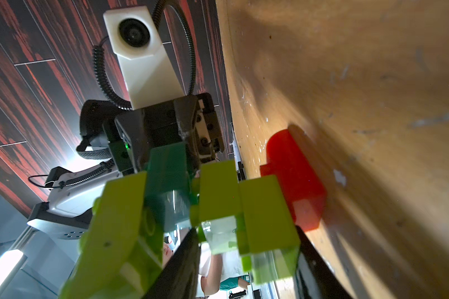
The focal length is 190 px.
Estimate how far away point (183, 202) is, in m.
0.09
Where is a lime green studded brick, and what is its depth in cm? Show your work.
Position in the image: (273, 241)
Opposite edges: (246, 233), (293, 222)
Size in pixels = √((293 − 246)² + (233 − 222)²) = 48 px
Actual size ≈ 1.9 cm
Distance from the camera = focal length × actual size / size in pixels = 190 × 1.9 / 48 = 7.5 cm
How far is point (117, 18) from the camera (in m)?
0.14
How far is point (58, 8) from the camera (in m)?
0.53
